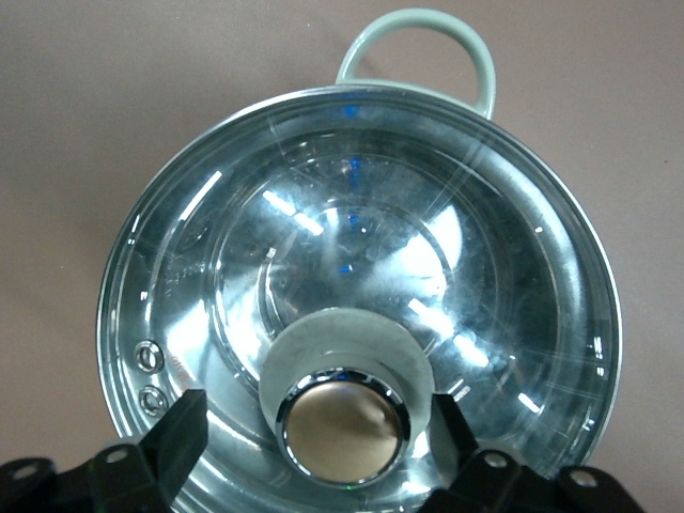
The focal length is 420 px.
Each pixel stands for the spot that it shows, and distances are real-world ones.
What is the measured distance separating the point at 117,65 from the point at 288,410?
290 mm

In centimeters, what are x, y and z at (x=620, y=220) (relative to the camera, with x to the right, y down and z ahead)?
(20.5, -3.0, 30.7)

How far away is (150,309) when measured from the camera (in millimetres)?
207

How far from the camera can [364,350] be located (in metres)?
0.150

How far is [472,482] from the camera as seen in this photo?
0.319 feet

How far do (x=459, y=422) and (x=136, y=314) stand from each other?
158 millimetres

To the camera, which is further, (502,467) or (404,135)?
(404,135)

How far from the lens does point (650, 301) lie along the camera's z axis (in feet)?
1.043

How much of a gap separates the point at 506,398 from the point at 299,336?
5.03 inches

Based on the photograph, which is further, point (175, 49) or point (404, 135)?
point (175, 49)

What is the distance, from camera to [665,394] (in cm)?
33.2

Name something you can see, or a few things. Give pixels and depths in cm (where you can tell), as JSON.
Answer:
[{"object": "copper-coloured knob", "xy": [344, 425], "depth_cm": 14.1}, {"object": "lid", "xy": [353, 235]}]

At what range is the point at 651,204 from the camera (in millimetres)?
304

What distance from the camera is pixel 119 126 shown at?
0.308 metres

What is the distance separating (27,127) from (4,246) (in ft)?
0.318

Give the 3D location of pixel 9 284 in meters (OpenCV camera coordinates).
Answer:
(-0.275, 0.019, 0.336)

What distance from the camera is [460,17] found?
0.284 m

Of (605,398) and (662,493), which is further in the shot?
(662,493)
